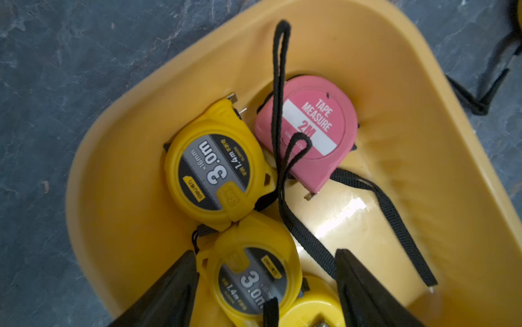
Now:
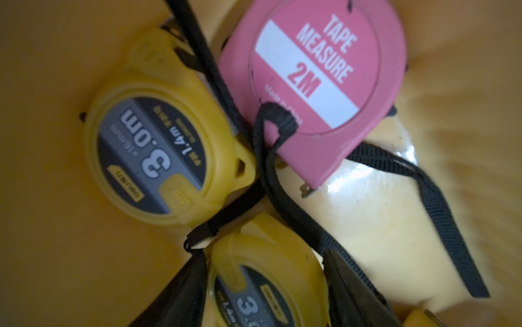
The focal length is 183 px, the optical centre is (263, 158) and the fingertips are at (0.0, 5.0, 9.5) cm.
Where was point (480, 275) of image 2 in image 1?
[427, 265]
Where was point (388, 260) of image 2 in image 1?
[365, 259]
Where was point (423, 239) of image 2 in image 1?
[386, 241]
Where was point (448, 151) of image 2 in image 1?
[389, 173]
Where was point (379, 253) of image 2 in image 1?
[358, 252]
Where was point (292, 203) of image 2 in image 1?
[289, 210]
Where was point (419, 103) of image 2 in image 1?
[369, 145]
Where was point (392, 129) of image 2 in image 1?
[357, 161]
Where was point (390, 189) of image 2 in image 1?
[359, 202]
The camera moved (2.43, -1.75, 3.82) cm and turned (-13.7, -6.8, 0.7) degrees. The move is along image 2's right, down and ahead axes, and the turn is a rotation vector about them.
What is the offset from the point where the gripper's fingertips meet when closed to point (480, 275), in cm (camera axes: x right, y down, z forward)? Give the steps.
Same point in image 1: (427, 265)
Lens distortion: small
With the camera's turn undone = (427, 265) rotated by (13.7, 6.8, -0.7) degrees = (451, 219)
Disparity in y = 219 - 275 = -56 px
Pixels from centre = 219 - 158 = 61 px
Depth = (focal length × move down - pixels from centre × move ahead) / disparity = (183 × (-1.75) - 61 × 3.82) / (-56) = (-320.25 - 233.02) / (-56) = -553.27 / (-56) = 9.9 cm
Right of the camera ≈ 11.7 cm
Down from the camera ≈ 5.9 cm
From the fingertips = (right, down, depth) - fingertips = (11.7, 5.9, 9.9) - (0.0, 5.0, 9.5) = (11.7, 0.9, 0.4) cm
Would the fingertips close on that exact spot? no
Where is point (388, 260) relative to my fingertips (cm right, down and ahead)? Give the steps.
Same point in image 1: (365, 259)
Lens distortion: small
With the camera's turn undone = (365, 259) rotated by (13.7, 6.8, -0.7) degrees = (385, 211)
Disparity in y = 211 - 260 = -49 px
Pixels from centre = 211 - 158 = 53 px
Depth = (focal length × move down - pixels from centre × move ahead) / disparity = (183 × (-1.75) - 53 × 3.82) / (-49) = (-320.25 - 202.46) / (-49) = -522.71 / (-49) = 10.7 cm
Right of the camera ≈ 7.3 cm
Down from the camera ≈ 5.6 cm
From the fingertips = (right, down, depth) - fingertips = (7.3, 5.6, 10.7) - (0.0, 5.0, 9.5) = (7.3, 0.6, 1.2) cm
Would the fingertips close on that exact spot? no
